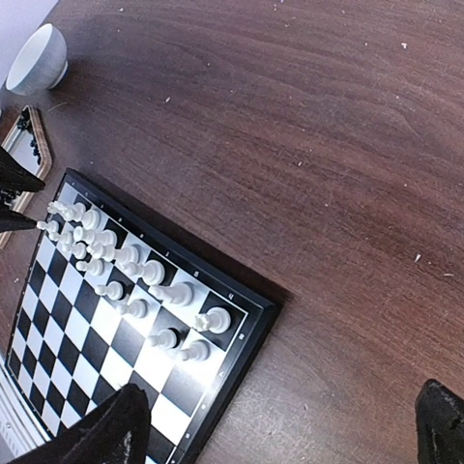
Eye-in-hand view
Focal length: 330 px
The forward offset of the board @ column 73, row 352 from the gripper's fingertips along the approach axis is 127 mm.
The lateral offset of the board @ column 73, row 352 from the gripper fingertips is 195 mm to the left.
